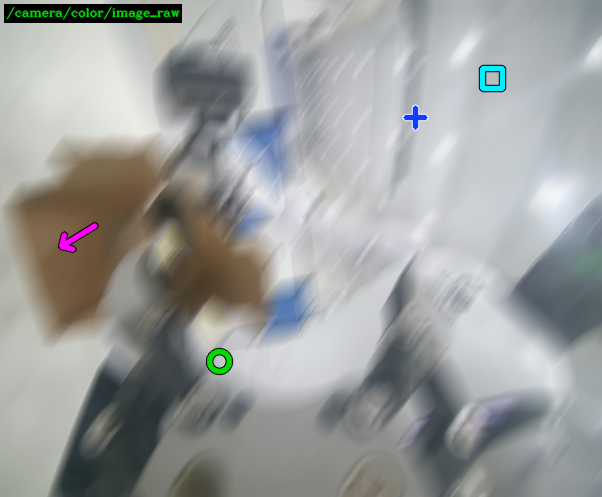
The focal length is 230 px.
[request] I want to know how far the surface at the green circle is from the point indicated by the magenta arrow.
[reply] About 37.8 centimeters apart.
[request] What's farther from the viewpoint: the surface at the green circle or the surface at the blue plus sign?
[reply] My answer is the surface at the blue plus sign.
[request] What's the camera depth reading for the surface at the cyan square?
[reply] 291.7 centimeters, roughly.
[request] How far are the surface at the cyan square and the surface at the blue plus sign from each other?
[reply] Straight line: 144.0 centimeters.
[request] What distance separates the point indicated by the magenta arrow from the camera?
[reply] 11.4 centimeters or so.
